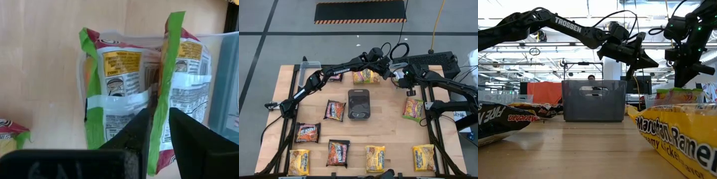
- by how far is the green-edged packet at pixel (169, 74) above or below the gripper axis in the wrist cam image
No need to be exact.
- 22 millimetres up
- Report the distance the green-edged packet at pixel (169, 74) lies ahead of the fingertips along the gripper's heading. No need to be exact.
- 17 millimetres
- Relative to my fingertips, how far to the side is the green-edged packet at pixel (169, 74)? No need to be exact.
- 8 millimetres to the right
